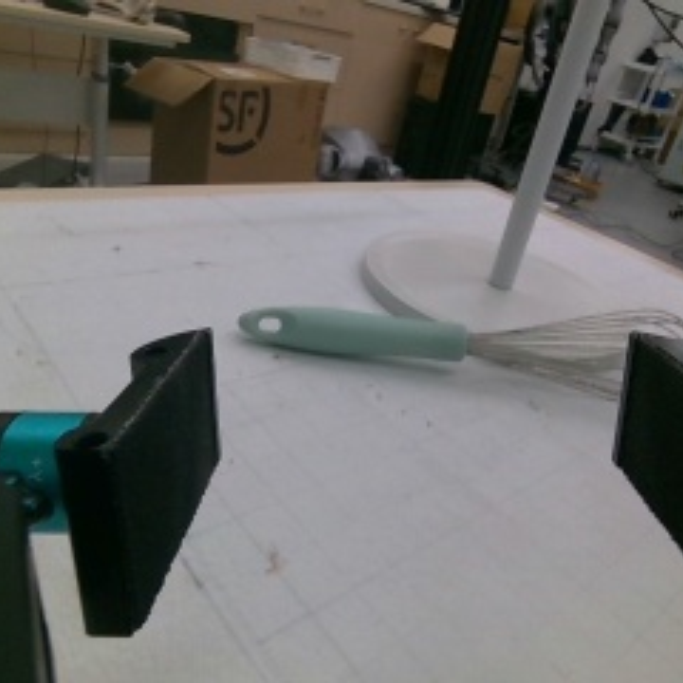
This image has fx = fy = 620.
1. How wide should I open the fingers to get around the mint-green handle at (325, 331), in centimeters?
2.6 cm
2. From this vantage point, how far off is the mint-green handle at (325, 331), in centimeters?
34.4 cm
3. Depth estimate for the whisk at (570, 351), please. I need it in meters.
0.398 m
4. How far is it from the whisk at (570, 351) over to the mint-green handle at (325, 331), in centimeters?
16.4 cm
